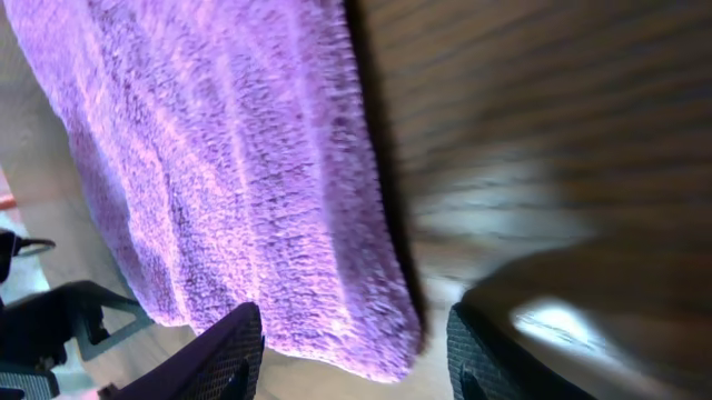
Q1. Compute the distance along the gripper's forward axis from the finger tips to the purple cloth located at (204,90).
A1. About 0.072 m along the axis.

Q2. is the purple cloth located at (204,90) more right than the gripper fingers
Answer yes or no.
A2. No

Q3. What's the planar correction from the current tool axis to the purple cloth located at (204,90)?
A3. Shift 0.058 m to the left and 0.051 m up.

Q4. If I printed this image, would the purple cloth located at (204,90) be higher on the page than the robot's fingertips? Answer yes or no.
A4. Yes.

